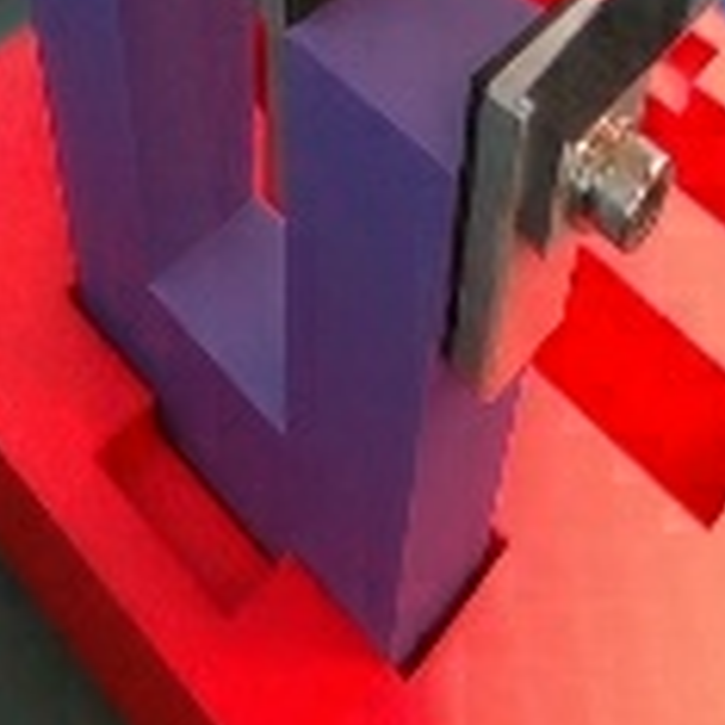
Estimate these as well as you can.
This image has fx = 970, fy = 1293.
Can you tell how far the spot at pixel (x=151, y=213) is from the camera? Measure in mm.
The spot at pixel (x=151, y=213) is at a depth of 194 mm.
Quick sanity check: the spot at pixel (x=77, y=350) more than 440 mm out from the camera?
no
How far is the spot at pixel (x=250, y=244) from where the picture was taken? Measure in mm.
The spot at pixel (x=250, y=244) appears at a camera distance of 211 mm.
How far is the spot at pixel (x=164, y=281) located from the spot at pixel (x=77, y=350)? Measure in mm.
distance from the spot at pixel (x=164, y=281) to the spot at pixel (x=77, y=350) is roughly 28 mm
